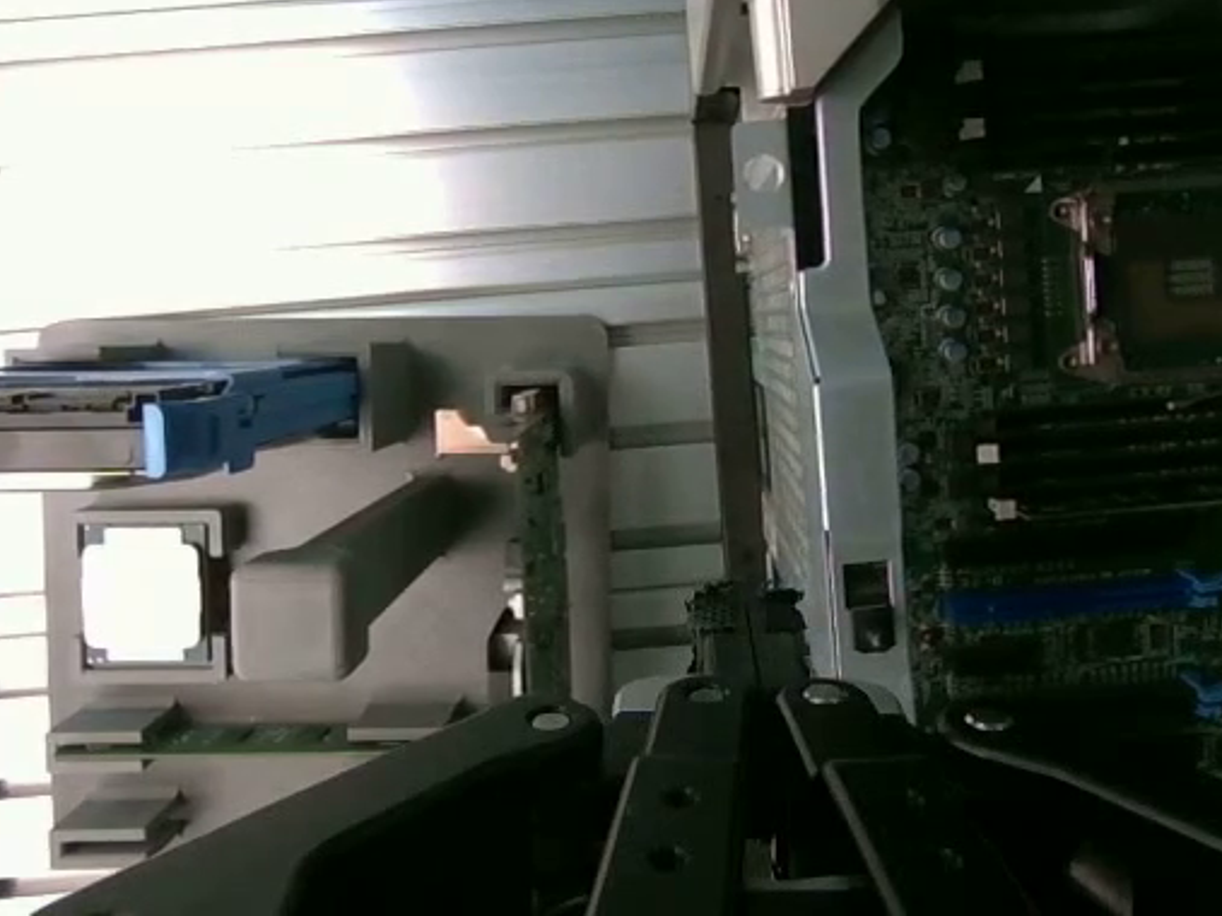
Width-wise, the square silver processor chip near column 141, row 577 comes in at 44 mm.
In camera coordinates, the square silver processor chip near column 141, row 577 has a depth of 350 mm.
